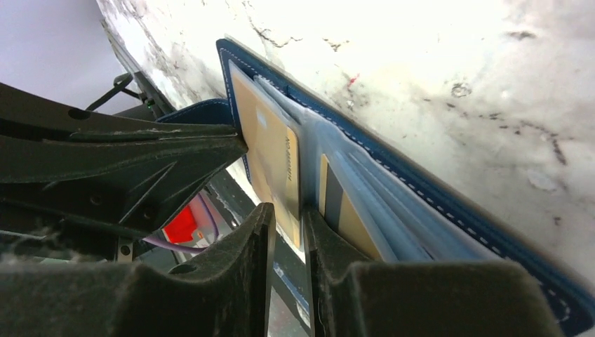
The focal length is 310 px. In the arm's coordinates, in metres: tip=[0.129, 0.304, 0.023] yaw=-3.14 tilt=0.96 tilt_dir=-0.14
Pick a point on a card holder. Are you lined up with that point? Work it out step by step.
Card holder: at (571, 301)
Where the gripper would land if lowered vertically: (289, 208)
Error right in the picture ≈ 0.091 m
Error up in the picture ≈ 0.054 m, after correcting for the viewing angle (in raw pixels, the point is below the landing spot)
Picture right, in the arm's axes = (cos(yaw), sin(yaw)) = (cos(-3.14), sin(-3.14)) = (-1.000, -0.002)
Picture up, in the arm's axes = (-sin(yaw), cos(yaw)) = (0.002, -1.000)
Move = error right * picture right + error up * picture up = 0.091 * (-1.000, -0.002) + 0.054 * (0.002, -1.000) = (-0.091, -0.054) m
Target = tip + move = (0.129, 0.304) + (-0.091, -0.054) = (0.038, 0.250) m
Length of the move = sqrt((-0.091)^2 + (-0.054)^2) = 0.106 m
Lined up (within 0.02 m)? 0.106 >= 0.02, so no
